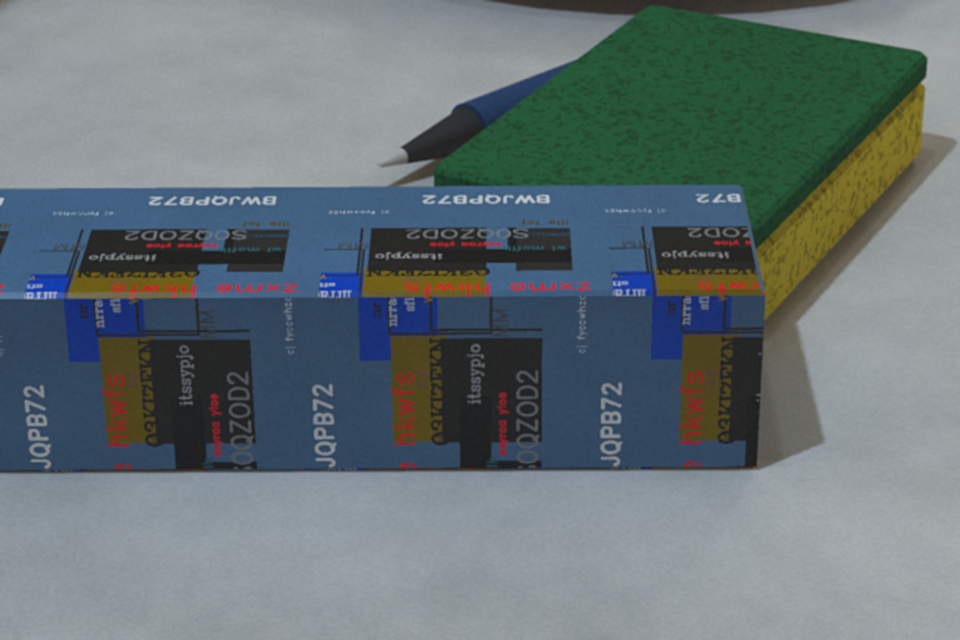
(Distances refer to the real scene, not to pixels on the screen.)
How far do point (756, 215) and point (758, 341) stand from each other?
53mm

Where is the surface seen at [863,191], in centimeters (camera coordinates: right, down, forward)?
(8.1, -2.7, 53.5)

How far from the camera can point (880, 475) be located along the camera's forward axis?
0.447m

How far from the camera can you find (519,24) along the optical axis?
2.119 ft

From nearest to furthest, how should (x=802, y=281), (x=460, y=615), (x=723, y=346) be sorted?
(x=460, y=615) → (x=723, y=346) → (x=802, y=281)

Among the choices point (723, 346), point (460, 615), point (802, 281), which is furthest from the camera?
point (802, 281)

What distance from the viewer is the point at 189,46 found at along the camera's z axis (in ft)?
2.080

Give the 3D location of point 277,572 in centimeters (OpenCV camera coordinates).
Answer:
(-3.4, 4.2, 42.0)

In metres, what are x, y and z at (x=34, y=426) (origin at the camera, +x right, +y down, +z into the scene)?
(-0.078, 0.019, 0.445)

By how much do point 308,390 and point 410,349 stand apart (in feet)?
0.064

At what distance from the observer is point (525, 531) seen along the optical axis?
1.414 feet

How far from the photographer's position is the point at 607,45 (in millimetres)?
563

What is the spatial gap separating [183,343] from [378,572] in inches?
2.12

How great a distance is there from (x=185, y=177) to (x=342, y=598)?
17.4 cm

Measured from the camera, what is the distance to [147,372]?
1.442ft

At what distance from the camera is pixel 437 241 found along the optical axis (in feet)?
1.477

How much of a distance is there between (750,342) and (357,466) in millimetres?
73

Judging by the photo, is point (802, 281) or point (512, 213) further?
point (802, 281)

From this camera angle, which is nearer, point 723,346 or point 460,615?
point 460,615

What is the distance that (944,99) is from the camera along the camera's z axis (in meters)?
0.600

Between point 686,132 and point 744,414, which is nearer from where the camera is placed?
point 744,414

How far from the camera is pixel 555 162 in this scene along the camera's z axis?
0.506m

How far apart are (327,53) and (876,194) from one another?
0.155 meters
